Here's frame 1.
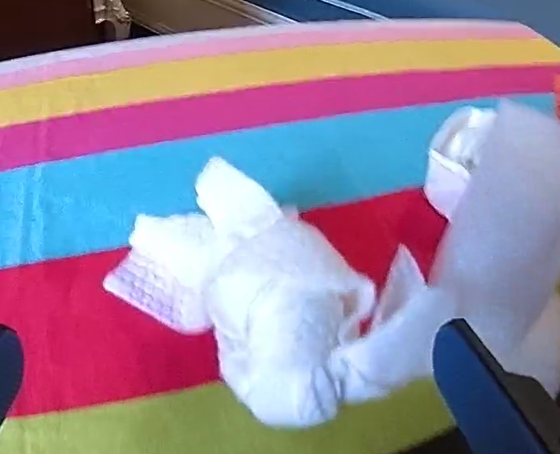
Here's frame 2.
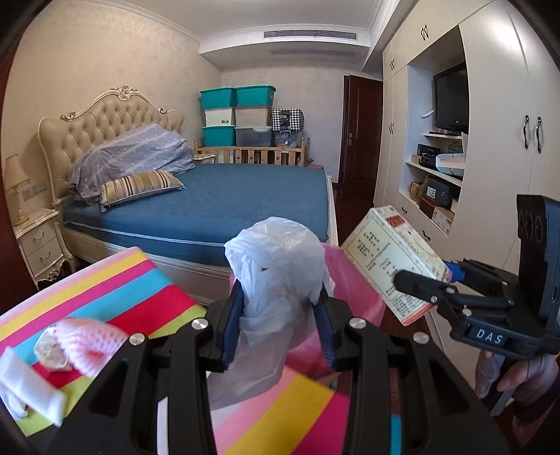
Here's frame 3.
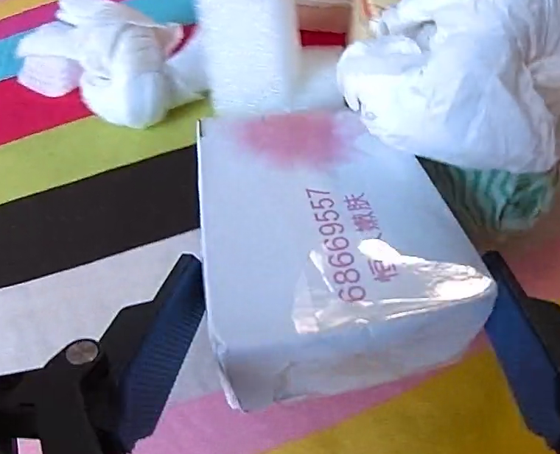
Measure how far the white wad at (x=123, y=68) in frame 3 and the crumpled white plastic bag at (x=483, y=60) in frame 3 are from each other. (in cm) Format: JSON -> {"answer_cm": 14.9}
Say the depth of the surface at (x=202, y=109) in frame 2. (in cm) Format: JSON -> {"answer_cm": 310.9}
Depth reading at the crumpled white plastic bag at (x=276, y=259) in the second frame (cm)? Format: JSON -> {"answer_cm": 9.6}
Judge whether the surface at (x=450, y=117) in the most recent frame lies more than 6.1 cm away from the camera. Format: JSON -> {"answer": true}
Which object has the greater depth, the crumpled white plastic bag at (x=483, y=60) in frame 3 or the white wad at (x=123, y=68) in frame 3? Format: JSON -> {"answer": "white wad"}
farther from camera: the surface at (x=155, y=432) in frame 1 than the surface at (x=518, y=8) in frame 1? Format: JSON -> {"answer": false}
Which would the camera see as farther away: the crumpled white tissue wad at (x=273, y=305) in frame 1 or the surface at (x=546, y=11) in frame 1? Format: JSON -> {"answer": "surface at (x=546, y=11) in frame 1"}
